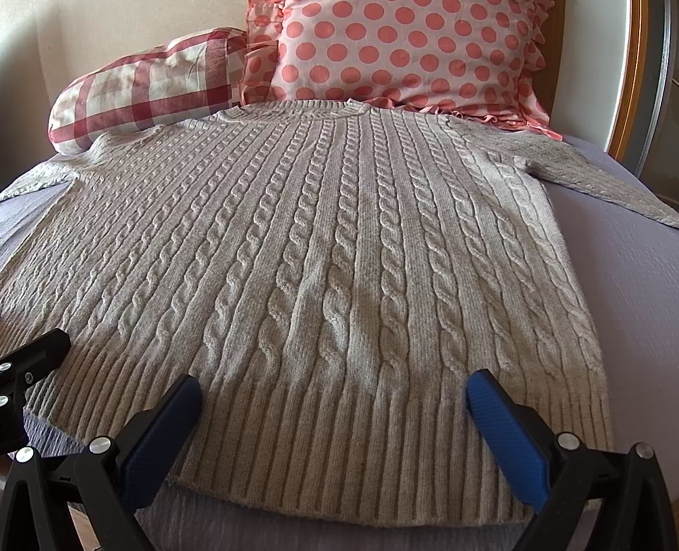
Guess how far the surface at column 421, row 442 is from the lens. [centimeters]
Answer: 9.9 centimeters
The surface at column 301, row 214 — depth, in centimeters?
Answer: 19.4 centimeters
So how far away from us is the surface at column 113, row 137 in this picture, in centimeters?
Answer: 36.6 centimeters
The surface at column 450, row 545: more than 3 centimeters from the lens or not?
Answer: Yes
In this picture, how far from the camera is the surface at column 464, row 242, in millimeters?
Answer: 175 millimeters
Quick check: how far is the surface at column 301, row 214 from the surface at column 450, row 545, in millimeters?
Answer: 187 millimeters
